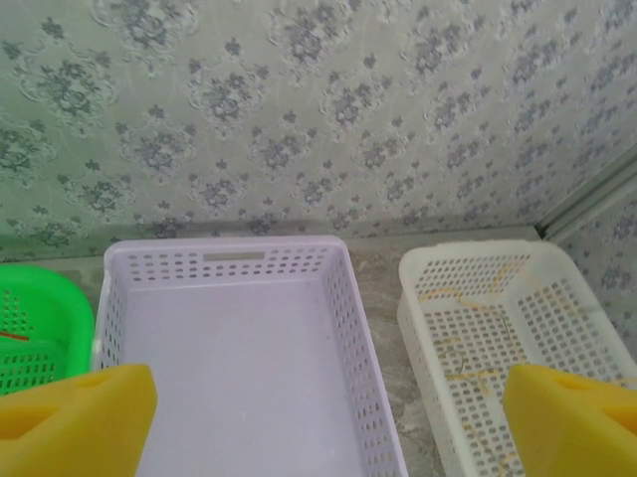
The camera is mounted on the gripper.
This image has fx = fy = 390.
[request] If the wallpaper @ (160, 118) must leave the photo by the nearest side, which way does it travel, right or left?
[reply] Left.
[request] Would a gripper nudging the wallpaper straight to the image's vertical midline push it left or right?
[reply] Right.
